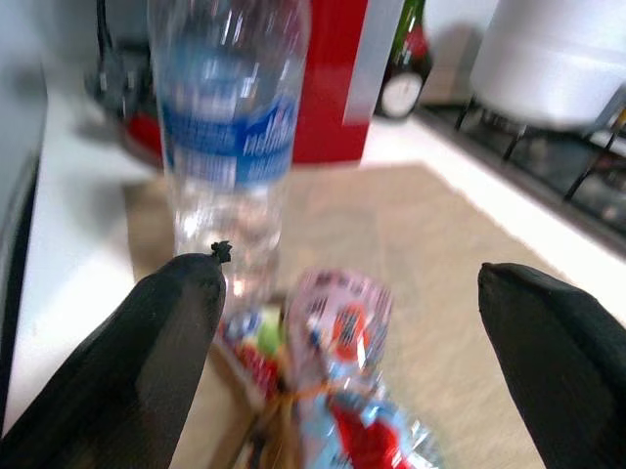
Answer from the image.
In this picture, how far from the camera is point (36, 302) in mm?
239 millimeters
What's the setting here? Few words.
Kitchen counter beside a stove
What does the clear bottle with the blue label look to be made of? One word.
Plastic
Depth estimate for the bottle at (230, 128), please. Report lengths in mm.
156 millimeters
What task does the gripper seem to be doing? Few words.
Reaching to pick up wrappers
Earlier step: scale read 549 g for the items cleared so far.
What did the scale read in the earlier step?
549 g
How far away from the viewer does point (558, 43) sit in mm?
465 millimeters
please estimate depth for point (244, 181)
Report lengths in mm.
173 millimeters
